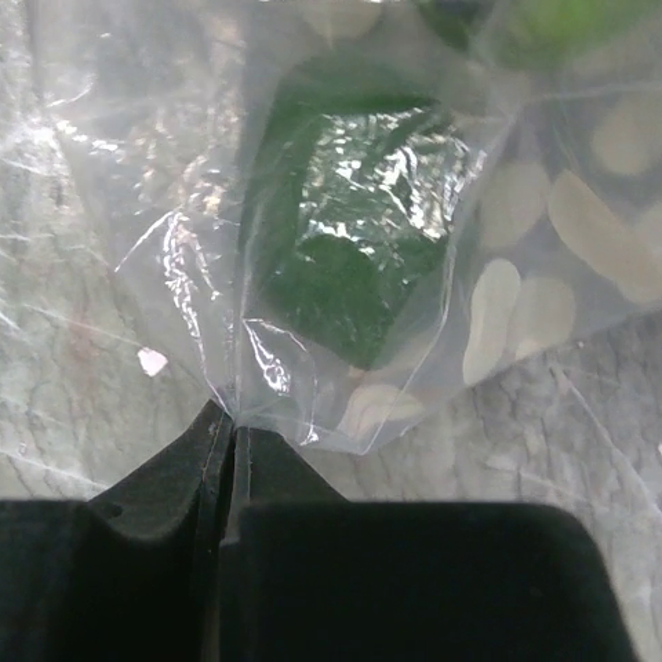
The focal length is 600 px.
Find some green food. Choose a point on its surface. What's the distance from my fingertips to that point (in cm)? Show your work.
Where the fingertips would meet: at (238, 403), depth ≈ 14.9 cm
Green food: at (355, 185), depth ≈ 18.4 cm
Forward = object depth − fingertip depth = 18.4 − 14.9 = 3.5 cm
Right of the fingertips ≈ 3.4 cm
Down from the fingertips ≈ -6.3 cm
Straight-line distance = √(forward² + right² + down²) = √(3.5² + 3.4² + (-6.3)²) = 8.0 cm
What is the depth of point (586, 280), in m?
0.210
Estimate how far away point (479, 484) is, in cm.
21.0
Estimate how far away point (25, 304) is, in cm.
20.5
